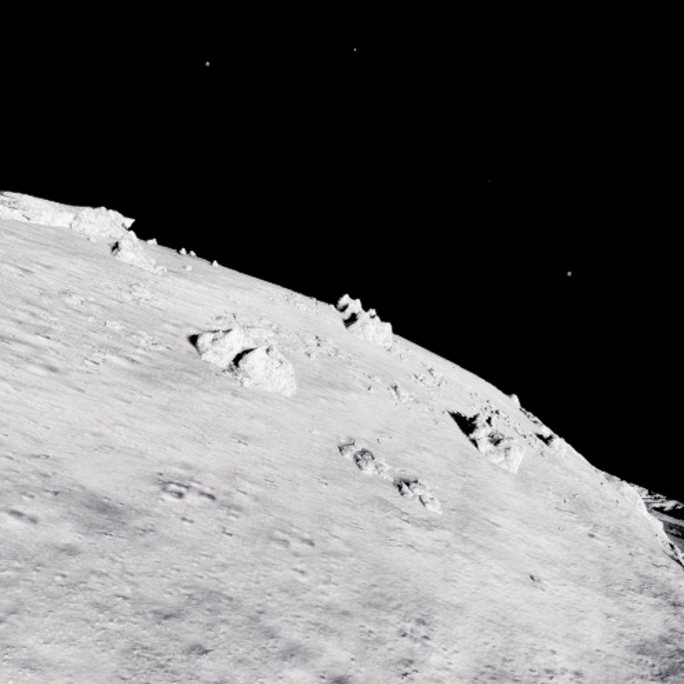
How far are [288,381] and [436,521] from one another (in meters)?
13.0

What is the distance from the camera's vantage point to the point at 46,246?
38.0 m

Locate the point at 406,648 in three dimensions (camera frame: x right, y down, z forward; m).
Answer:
(2.07, 9.75, 13.66)

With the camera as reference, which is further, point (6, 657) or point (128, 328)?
point (128, 328)

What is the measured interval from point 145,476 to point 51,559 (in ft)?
15.9

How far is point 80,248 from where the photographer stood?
41.2m

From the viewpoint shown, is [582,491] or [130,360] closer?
[130,360]

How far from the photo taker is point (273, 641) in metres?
11.6

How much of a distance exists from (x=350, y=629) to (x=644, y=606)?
2269 centimetres

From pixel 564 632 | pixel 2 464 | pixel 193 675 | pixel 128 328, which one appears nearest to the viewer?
pixel 193 675

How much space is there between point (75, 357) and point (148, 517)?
11552 millimetres

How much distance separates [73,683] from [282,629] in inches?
203

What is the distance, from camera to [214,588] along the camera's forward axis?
41.1 feet

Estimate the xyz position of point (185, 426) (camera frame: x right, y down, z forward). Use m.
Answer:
(-7.06, 3.91, 20.48)

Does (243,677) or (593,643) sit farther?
(593,643)

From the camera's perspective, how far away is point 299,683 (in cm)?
1080

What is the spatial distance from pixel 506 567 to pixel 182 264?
1687 inches

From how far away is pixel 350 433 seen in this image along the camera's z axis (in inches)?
1155

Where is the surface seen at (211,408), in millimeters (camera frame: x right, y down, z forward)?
(-6715, 3540, 23377)

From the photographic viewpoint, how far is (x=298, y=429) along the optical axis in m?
26.1

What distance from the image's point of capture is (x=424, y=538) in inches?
833

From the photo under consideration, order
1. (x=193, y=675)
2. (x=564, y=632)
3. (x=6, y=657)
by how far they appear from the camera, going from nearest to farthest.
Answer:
(x=6, y=657) < (x=193, y=675) < (x=564, y=632)

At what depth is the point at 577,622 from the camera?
20429 mm
